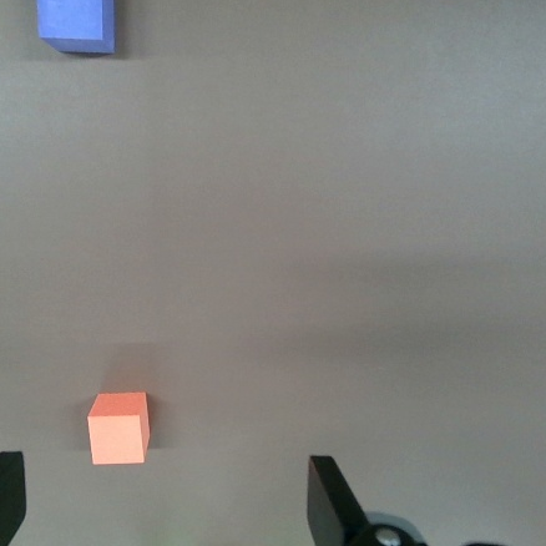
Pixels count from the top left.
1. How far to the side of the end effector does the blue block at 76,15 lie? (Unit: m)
0.102 to the left
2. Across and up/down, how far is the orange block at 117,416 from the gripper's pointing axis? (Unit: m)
0.083 to the left, then 0.132 down
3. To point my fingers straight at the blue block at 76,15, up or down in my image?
up
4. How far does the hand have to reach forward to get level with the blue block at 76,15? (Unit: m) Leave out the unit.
0.312
